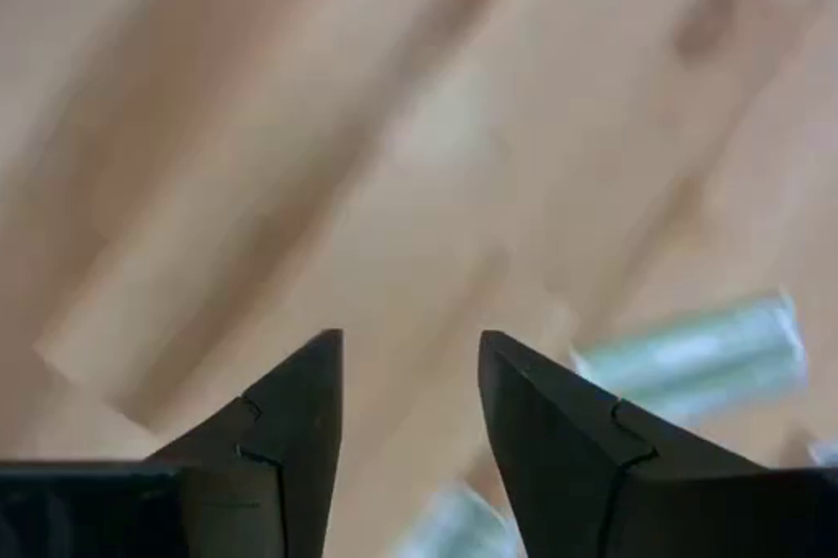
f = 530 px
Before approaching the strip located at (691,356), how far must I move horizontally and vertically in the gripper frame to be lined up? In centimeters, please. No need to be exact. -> 11 right, then 4 down
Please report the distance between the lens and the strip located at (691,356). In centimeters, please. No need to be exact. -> 19
